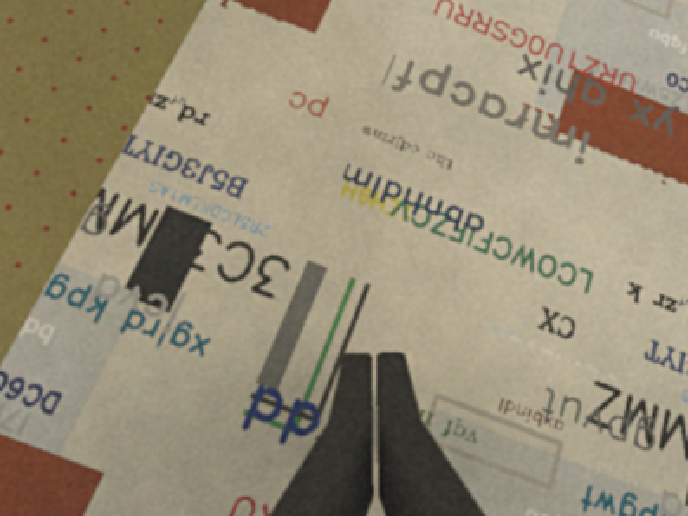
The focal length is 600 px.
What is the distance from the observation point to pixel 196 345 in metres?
0.14

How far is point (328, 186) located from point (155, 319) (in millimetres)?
52

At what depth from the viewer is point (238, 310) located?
14.2 centimetres

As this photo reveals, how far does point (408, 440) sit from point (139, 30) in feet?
0.41

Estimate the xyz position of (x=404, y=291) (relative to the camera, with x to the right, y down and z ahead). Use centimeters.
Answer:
(1.5, 0.8, 14.7)

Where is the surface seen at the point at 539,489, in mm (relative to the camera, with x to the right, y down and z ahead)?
(45, 54, 138)

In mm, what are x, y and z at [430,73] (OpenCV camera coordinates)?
(24, -51, 163)

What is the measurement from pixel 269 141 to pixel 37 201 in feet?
0.18

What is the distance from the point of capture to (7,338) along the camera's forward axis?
13.7cm

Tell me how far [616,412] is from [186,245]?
112 millimetres

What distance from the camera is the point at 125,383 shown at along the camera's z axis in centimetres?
13.6

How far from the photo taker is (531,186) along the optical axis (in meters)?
0.16

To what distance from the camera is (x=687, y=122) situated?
16.6 centimetres

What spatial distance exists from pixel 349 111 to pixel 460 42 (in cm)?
4.0

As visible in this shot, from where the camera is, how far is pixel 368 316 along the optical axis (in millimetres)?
145

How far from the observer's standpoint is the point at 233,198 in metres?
0.15

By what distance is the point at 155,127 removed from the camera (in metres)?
0.15
